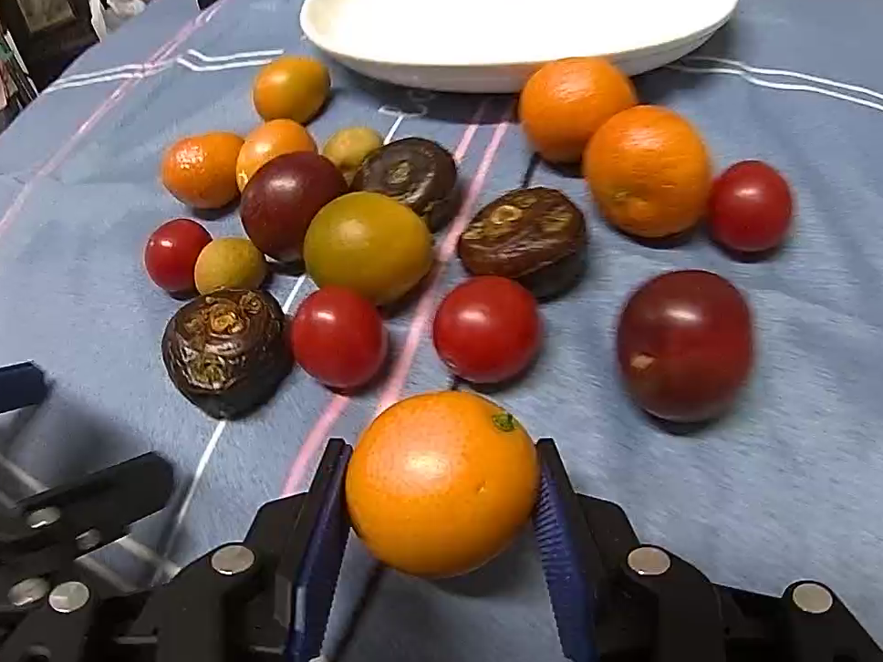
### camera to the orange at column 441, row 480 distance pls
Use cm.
About 9.8 cm.

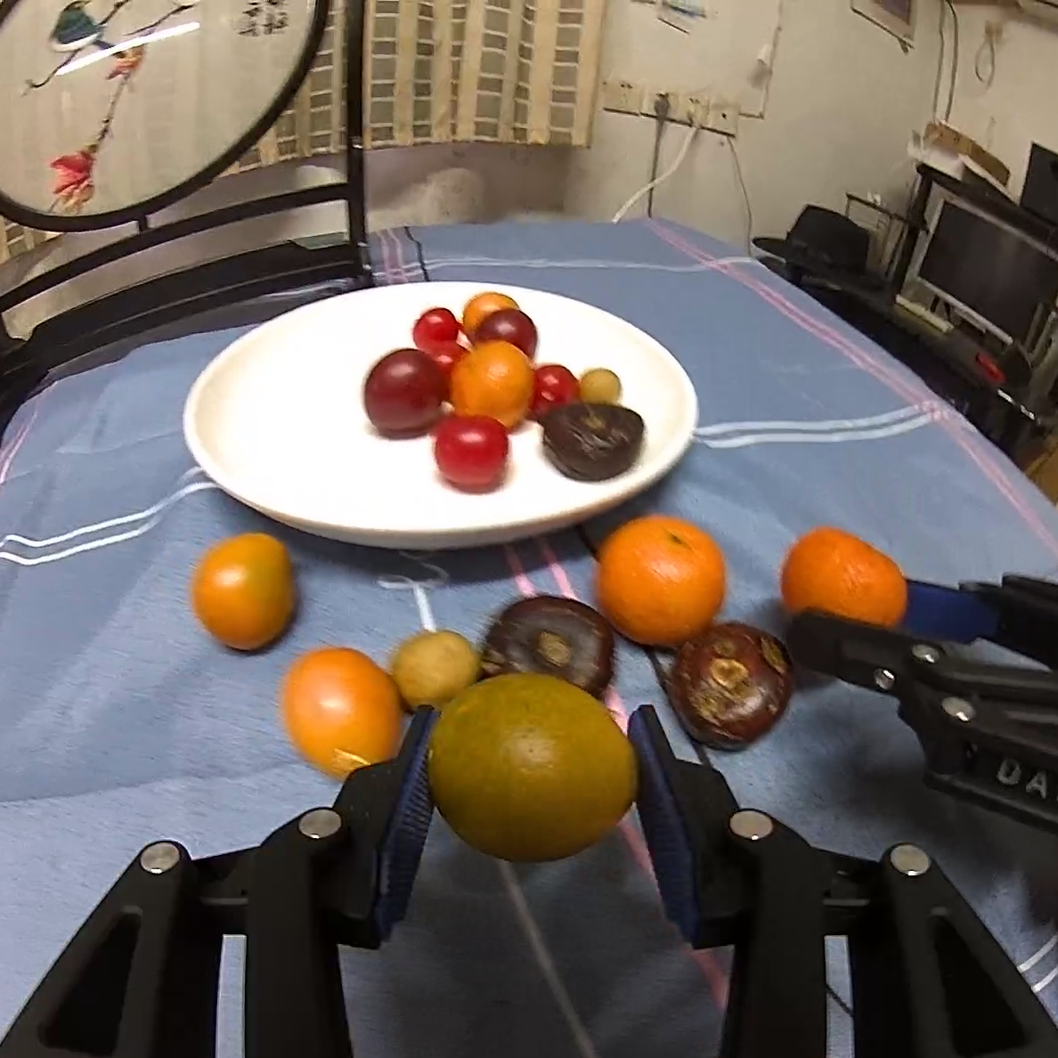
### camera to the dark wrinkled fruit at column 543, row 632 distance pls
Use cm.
About 16.9 cm.

